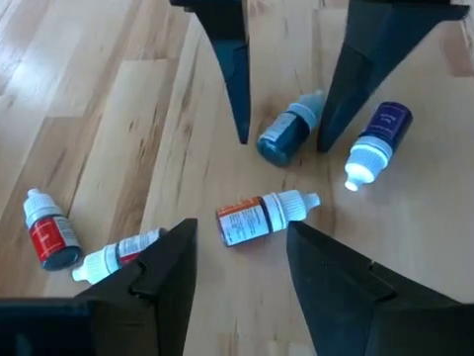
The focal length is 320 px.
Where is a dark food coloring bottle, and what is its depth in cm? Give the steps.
Position in the image: (376, 144)
Endpoints: (347, 188), (402, 106)
Size in the image = sqrt((402 - 347)^2 + (188 - 106)^2) = 99 px
Physical size ≈ 4.9 cm
Depth = focal length * physical size / size in the image = 320 * 4.9 / 99 = 15.8 cm
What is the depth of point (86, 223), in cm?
17.6
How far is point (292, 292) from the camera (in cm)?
14.3
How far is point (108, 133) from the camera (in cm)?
20.2
